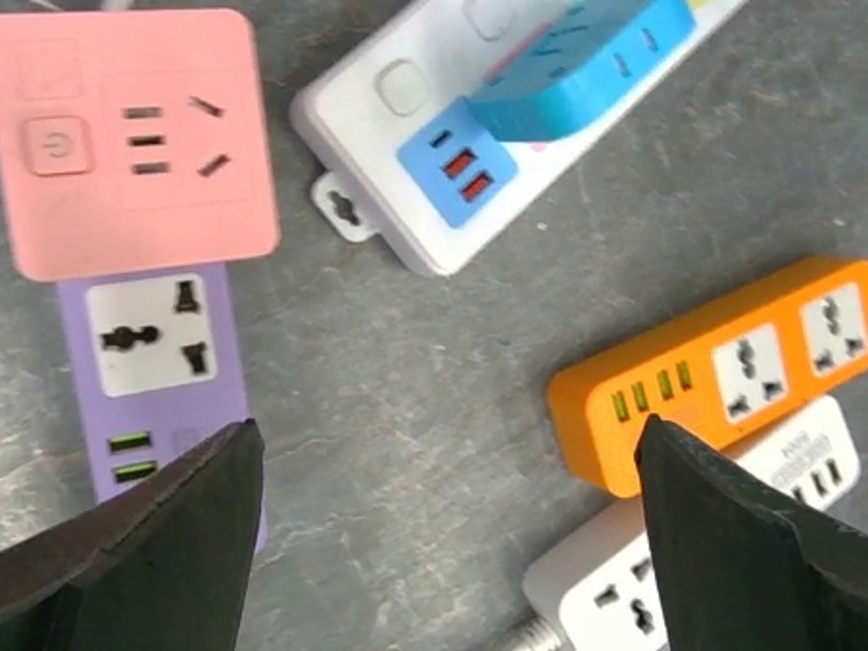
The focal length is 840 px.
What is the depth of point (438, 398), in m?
0.324
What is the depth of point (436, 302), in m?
0.320
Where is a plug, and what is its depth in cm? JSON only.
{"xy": [565, 81], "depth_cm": 23.5}
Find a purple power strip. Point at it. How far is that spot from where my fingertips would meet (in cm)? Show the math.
Where the fingertips would meet: pixel (451, 436), depth ≈ 14.9 cm
Purple power strip: pixel (152, 340), depth ≈ 25.2 cm
Forward = object depth - fingertip depth = 25.2 - 14.9 = 10.3 cm
Right of the fingertips ≈ -9.2 cm
Down from the fingertips ≈ -1.6 cm
Distance = sqrt(forward^2 + right^2 + down^2) = sqrt(10.3^2 + (-9.2)^2 + (-1.6)^2) = 13.9 cm
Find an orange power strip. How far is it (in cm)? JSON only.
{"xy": [751, 354], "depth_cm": 34.4}
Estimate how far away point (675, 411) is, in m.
0.331
